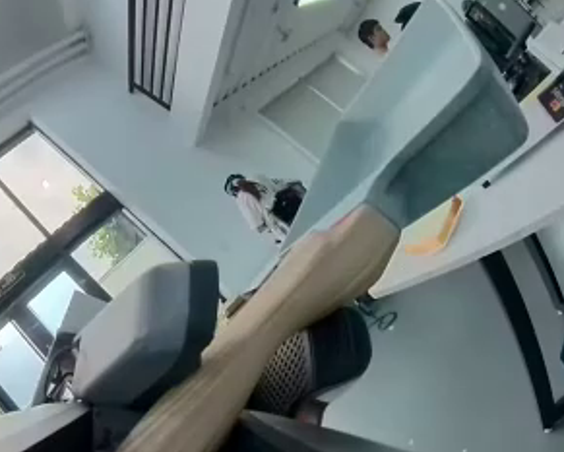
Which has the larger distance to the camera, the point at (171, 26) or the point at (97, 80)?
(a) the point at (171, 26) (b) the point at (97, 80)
(b)
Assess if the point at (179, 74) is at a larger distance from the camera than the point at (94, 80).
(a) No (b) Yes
(a)
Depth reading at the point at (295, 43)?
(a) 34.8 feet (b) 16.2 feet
(b)
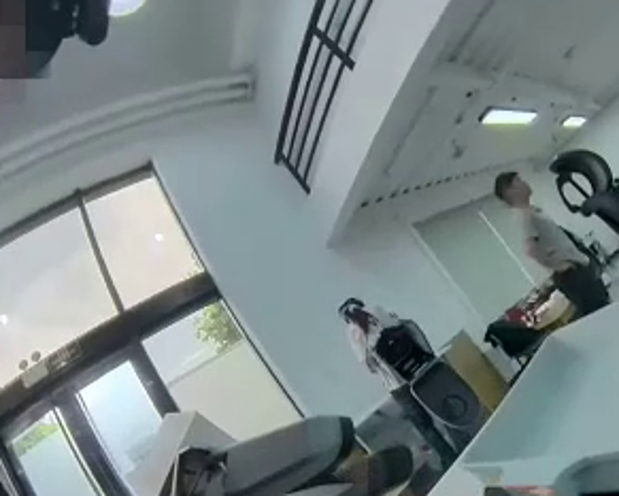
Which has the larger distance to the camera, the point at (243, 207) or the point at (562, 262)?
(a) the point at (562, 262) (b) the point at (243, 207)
(b)
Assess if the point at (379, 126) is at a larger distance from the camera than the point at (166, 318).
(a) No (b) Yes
(a)
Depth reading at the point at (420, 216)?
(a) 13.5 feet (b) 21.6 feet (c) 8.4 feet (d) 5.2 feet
(a)
